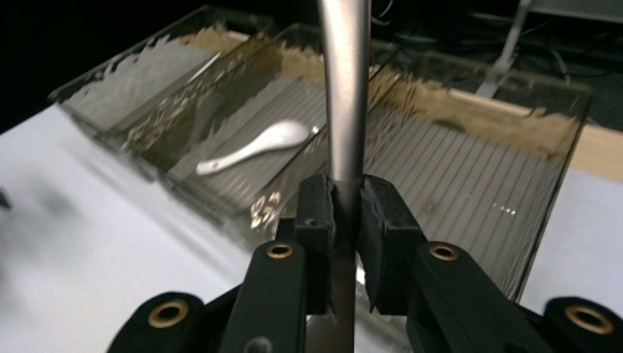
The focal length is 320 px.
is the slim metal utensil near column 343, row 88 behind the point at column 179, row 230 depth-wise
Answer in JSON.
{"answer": false}
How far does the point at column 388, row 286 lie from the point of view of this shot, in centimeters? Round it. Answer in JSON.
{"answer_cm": 7}
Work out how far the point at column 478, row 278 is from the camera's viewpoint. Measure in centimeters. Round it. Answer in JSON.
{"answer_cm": 6}
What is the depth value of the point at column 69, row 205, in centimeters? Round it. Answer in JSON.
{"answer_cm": 37}
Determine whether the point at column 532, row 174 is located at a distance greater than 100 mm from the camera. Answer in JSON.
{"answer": true}
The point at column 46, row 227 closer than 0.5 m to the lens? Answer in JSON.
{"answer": true}
